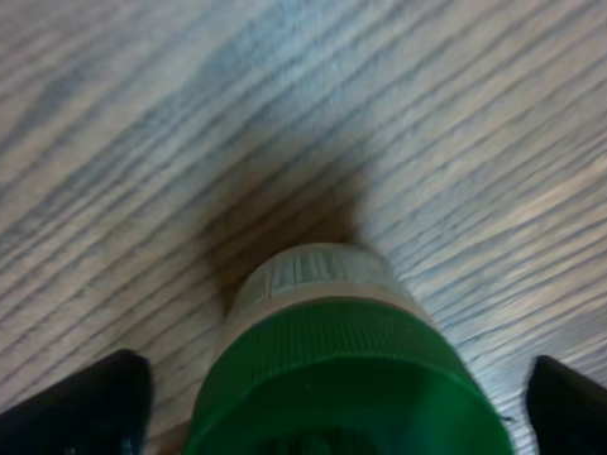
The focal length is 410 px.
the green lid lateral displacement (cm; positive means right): 0.2
